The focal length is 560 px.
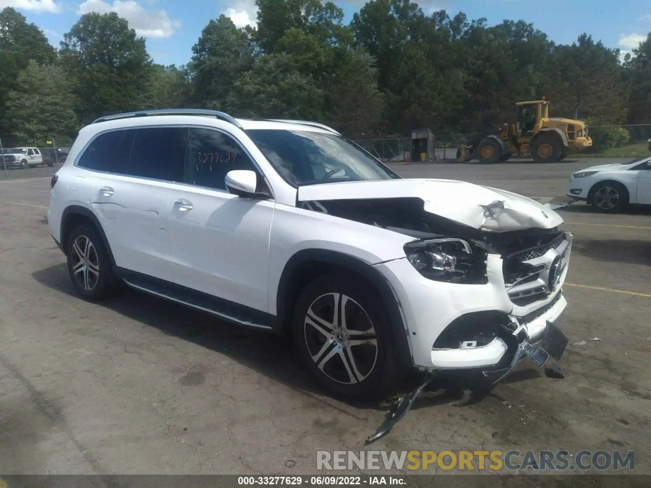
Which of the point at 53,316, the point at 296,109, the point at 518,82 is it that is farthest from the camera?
the point at 518,82

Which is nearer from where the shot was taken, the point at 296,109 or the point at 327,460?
the point at 327,460

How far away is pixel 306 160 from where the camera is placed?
15.2 ft

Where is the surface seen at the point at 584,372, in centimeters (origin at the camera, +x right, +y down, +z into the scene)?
(197, 98, 425)

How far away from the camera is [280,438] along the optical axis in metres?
3.39

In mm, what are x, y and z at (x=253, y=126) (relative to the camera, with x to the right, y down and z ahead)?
(-605, -990, 4691)

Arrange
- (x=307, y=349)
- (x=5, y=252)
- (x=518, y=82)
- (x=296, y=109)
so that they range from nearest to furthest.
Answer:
(x=307, y=349) < (x=5, y=252) < (x=296, y=109) < (x=518, y=82)

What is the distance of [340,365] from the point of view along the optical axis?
372cm

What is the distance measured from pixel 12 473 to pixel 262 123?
315cm

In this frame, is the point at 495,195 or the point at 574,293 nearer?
the point at 495,195

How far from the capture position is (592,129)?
32406 millimetres

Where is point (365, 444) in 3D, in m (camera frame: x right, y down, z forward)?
(0.23, 1.18, 3.29)

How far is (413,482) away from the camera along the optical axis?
9.83ft

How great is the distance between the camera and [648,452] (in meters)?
3.23

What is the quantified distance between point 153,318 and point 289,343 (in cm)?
153

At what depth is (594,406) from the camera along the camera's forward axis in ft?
12.3

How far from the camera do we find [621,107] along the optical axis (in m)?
52.4

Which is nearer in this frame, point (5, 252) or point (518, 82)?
point (5, 252)

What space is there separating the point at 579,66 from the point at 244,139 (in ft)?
200

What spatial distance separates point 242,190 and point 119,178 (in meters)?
1.98

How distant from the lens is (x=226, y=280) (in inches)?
171

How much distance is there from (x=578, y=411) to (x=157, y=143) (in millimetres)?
4163

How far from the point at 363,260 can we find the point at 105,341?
9.04 feet
